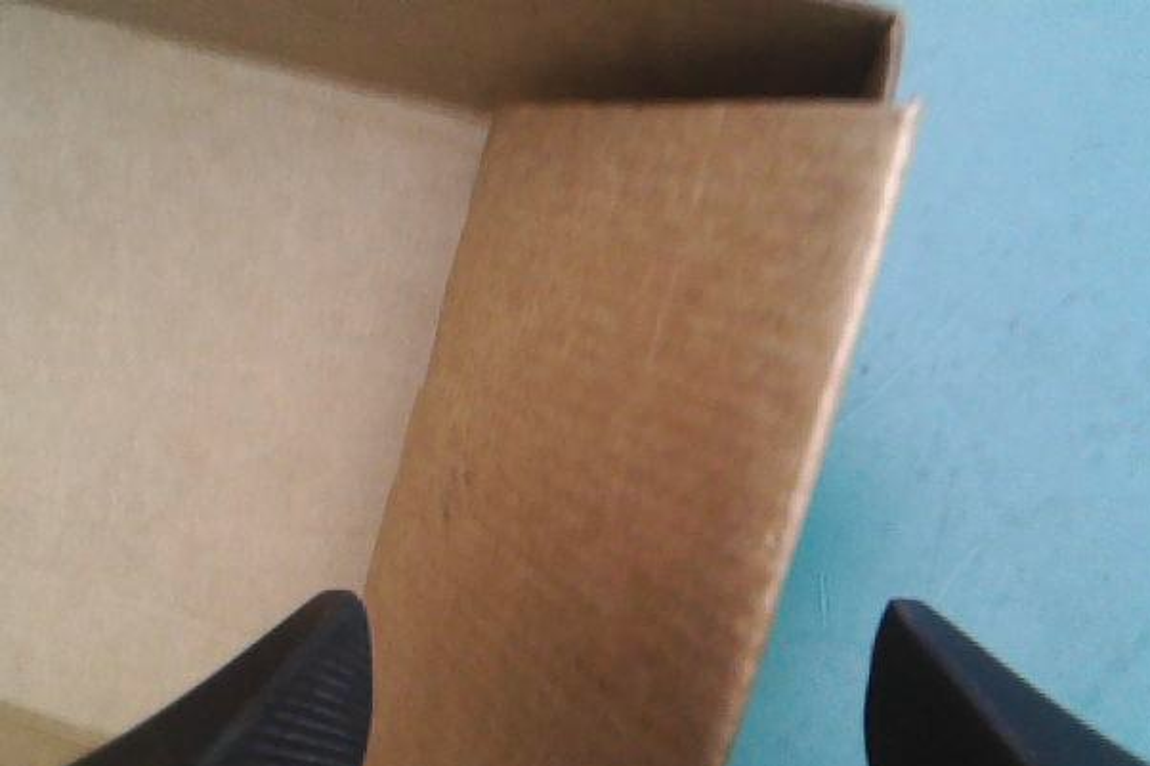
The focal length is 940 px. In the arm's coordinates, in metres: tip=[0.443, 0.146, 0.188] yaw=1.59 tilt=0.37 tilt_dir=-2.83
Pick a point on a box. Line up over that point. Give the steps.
Box: at (232, 191)
Spot straight below the gripper: (659, 550)
Gap right in the picture ~ -0.104 m
Gap up in the picture ~ 0.083 m
Picture right, in the arm's axes = (cos(yaw), sin(yaw)) = (cos(1.59), sin(1.59)) = (-0.019, 1.000)
Picture up, in the arm's axes = (-sin(yaw), cos(yaw)) = (-1.000, -0.019)
Move = gap right * picture right + gap up * picture up = -0.104 * (-0.019, 1.000) + 0.083 * (-1.000, -0.019) = (-0.081, -0.106) m
New position = tip + move = (0.443, 0.146) + (-0.081, -0.106) = (0.362, 0.040) m
Length of the move = sqrt((-0.081)**2 + (-0.106)**2) = 0.133 m
Lined up before moving (within 0.02 m)? 0.133 >= 0.02, so no
